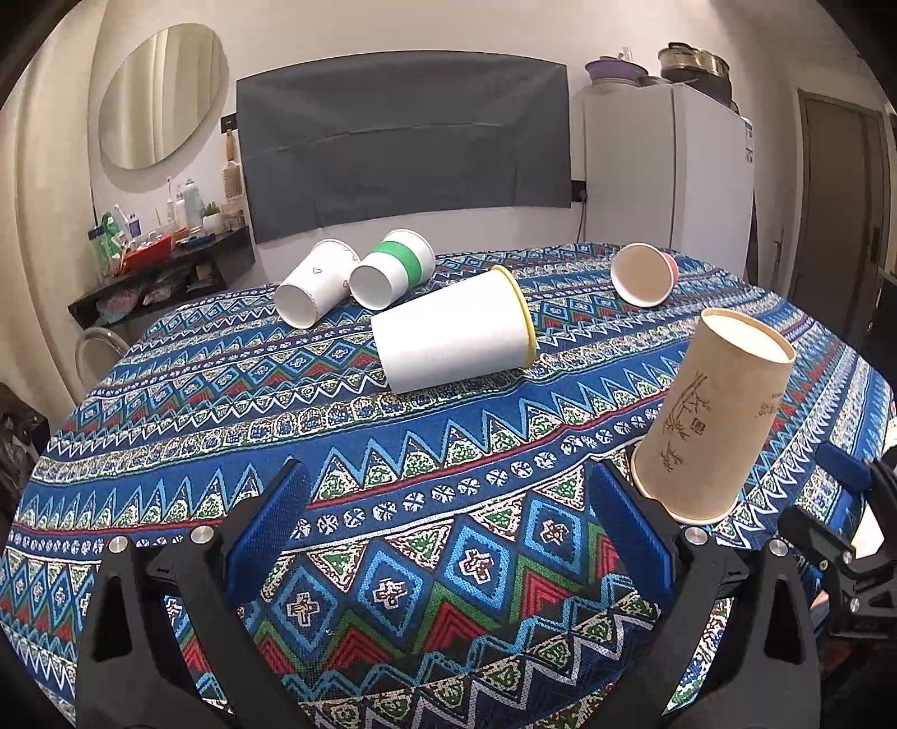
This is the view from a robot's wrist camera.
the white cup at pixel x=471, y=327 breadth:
0.057 m
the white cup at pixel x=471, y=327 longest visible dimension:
0.091 m
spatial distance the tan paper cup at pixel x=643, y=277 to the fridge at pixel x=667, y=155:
0.777 m
